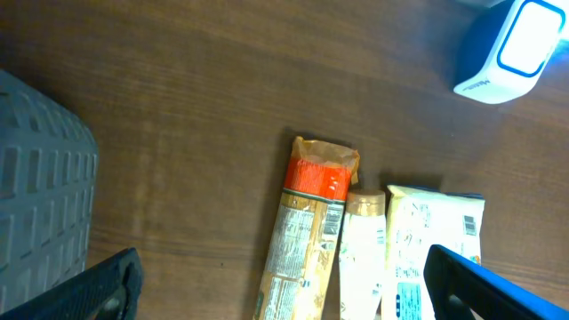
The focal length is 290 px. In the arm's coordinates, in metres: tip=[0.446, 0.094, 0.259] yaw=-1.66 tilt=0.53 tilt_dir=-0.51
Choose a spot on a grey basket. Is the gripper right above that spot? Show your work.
Grey basket: at (48, 146)
Where the gripper would land: (234, 192)
Offset right in the image ≈ -0.129 m
Offset up in the image ≈ 0.045 m
Image right, in the arm's axes = (cos(yaw), sin(yaw)) = (cos(-1.66), sin(-1.66)) = (-0.089, -0.996)
Image up, in the arm's axes = (-sin(yaw), cos(yaw)) = (0.996, -0.089)
Move = offset right × image right + offset up × image up = -0.129 × (-0.089, -0.996) + 0.045 × (0.996, -0.089) = (0.056, 0.124) m
New position = tip + move = (0.446, 0.094) + (0.056, 0.124) = (0.502, 0.218) m
Distance to move = √(0.056² + 0.124²) = 0.136 m
Lined up (within 0.02 m)? 0.136 ≥ 0.02, so no
